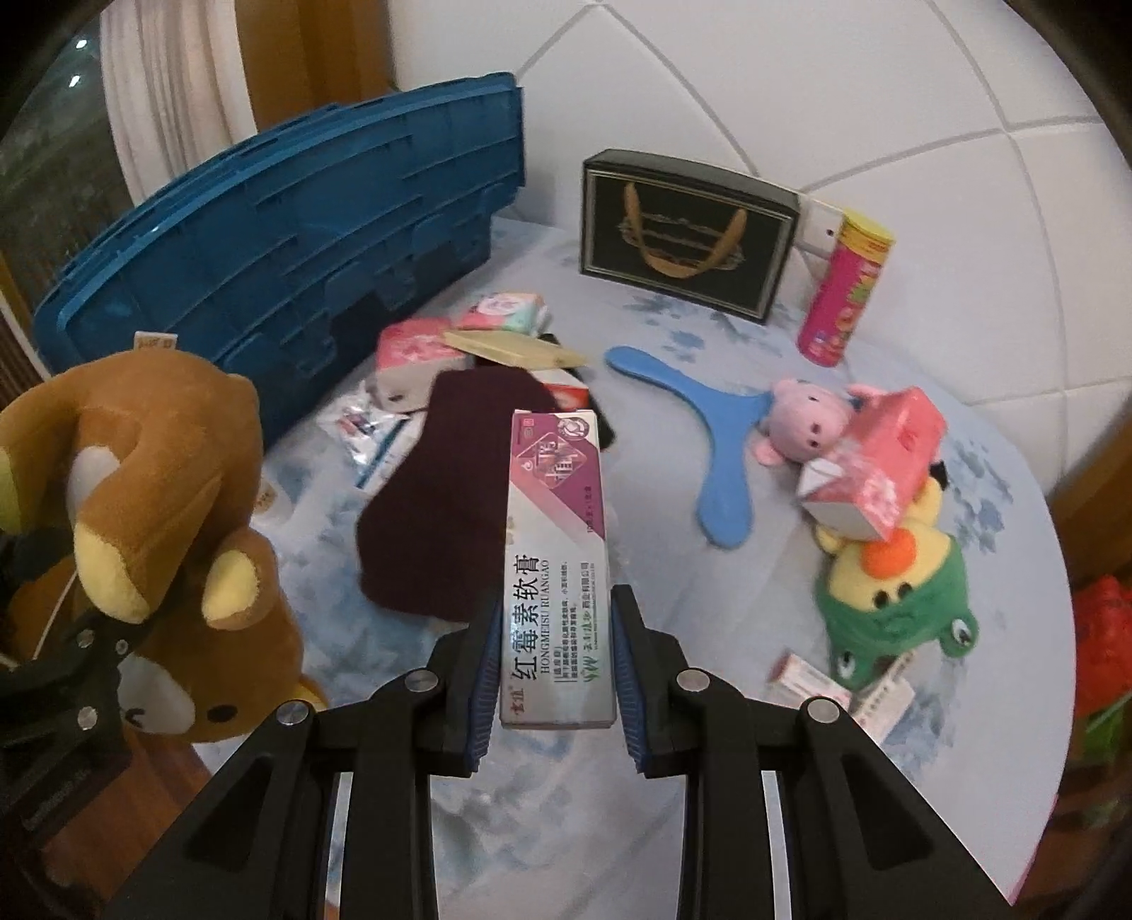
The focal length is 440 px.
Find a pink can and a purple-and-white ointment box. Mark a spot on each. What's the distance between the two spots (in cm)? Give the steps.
Pink can: pixel (842, 298), depth ≈ 40.3 cm
Purple-and-white ointment box: pixel (556, 567), depth ≈ 12.1 cm
Gap across the image ≈ 41.7 cm
Depth gap = 40.3 - 12.1 = 28.2 cm
Total distance = √(gap across the image² + depth gap²) = √(41.7² + 28.2²) = 50.3 cm
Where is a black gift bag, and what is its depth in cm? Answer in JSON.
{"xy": [680, 234], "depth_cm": 47.3}
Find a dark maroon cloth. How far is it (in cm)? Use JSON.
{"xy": [453, 496], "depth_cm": 31.0}
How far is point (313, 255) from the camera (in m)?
0.301
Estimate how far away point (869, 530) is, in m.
0.248
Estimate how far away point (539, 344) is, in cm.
40.6
